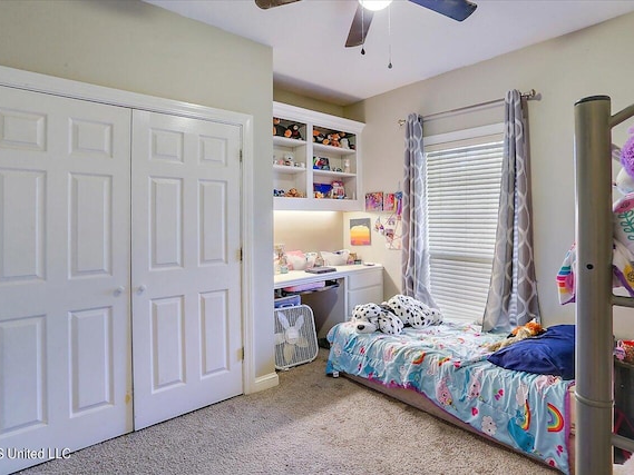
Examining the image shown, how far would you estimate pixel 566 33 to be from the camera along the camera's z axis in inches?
110

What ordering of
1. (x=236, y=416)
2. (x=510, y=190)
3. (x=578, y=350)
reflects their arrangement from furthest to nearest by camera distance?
(x=510, y=190) → (x=236, y=416) → (x=578, y=350)

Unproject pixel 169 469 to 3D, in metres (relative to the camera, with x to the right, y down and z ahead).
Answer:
(-0.76, 1.21, 2.03)

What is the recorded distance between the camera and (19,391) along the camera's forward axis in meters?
2.06

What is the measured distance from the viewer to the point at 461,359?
2.44 meters

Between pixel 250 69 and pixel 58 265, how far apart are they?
186 cm

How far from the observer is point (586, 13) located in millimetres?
2503

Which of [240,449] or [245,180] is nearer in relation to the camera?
[240,449]

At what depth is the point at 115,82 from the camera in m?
2.35

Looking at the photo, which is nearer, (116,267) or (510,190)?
(116,267)

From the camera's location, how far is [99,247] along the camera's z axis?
7.56 feet

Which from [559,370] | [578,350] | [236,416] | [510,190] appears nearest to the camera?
[578,350]

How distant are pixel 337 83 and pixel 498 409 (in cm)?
315

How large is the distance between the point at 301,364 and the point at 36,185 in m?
2.41

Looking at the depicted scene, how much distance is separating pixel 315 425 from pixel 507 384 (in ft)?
3.89

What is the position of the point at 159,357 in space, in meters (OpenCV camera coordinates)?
(-1.01, 0.78, 2.53)

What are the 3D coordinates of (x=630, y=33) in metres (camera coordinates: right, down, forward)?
(2.10, -1.37, 2.50)

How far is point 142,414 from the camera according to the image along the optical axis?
2.45 meters

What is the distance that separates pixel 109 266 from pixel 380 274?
264cm

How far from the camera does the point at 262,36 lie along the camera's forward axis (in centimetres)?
286

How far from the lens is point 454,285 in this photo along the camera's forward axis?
3610 millimetres

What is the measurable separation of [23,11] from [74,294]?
1.52 metres

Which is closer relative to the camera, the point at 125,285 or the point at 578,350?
the point at 578,350
